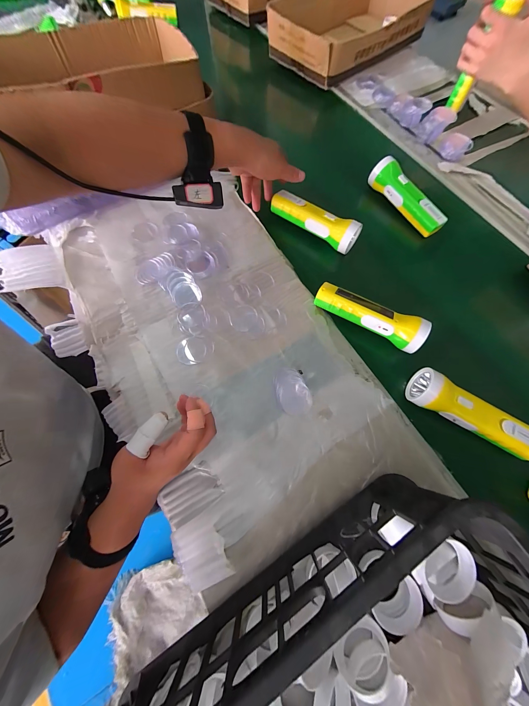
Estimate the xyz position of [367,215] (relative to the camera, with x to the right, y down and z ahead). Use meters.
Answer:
(0.224, -0.299, 0.519)

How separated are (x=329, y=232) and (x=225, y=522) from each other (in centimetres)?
45.7

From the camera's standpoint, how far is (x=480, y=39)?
0.457 m

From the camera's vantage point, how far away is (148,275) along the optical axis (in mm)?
403

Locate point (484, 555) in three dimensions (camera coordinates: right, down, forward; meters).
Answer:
(0.207, 0.190, 0.224)

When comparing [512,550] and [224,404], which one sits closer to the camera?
[512,550]

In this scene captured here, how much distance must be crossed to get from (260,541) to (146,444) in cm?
18.6

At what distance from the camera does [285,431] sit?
0.327 meters

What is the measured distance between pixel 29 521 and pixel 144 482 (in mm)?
94

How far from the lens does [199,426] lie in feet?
0.844

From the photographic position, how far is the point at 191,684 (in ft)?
0.649

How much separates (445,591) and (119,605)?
3.423ft

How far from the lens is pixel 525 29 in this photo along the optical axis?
432 mm

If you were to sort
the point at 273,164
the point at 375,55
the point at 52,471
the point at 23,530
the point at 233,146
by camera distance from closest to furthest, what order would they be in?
the point at 23,530 < the point at 52,471 < the point at 233,146 < the point at 273,164 < the point at 375,55

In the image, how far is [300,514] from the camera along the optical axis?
11.81 inches

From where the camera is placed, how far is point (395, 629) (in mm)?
237

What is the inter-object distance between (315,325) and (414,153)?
0.490m

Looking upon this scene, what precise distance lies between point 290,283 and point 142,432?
0.994ft

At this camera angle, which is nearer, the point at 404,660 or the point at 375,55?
the point at 404,660

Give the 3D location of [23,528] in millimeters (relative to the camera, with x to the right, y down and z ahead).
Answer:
(-208, 151, 205)

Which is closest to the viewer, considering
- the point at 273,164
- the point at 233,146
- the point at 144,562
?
the point at 233,146

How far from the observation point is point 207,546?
0.276 m

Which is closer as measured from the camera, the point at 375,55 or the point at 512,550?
the point at 512,550
